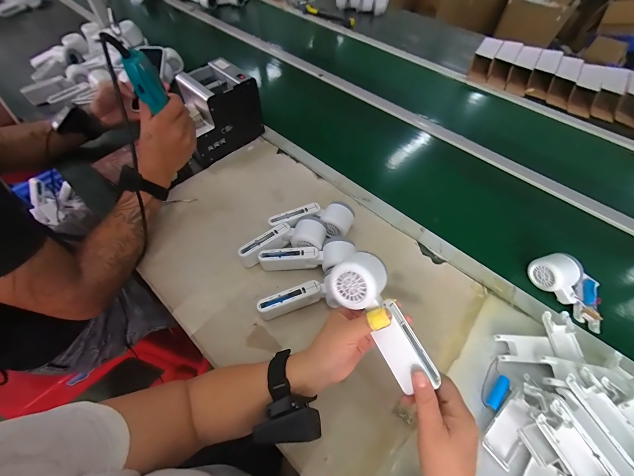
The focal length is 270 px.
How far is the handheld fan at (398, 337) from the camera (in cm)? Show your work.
Opposite edges: (343, 261), (435, 390)
True span ≈ 19.0 cm
Span in pixels = √((435 − 343)² + (390 − 261)²) = 158 px
Distance from the camera = focal length × true span / span in pixels = 270 × 19.0 / 158 = 32.5 cm
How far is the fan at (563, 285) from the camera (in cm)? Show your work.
Opposite edges: (532, 260), (602, 318)
True span ≈ 16.1 cm
Span in pixels = √((602 − 532)² + (318 − 260)²) = 91 px
Distance from the camera = focal length × true span / span in pixels = 270 × 16.1 / 91 = 47.8 cm
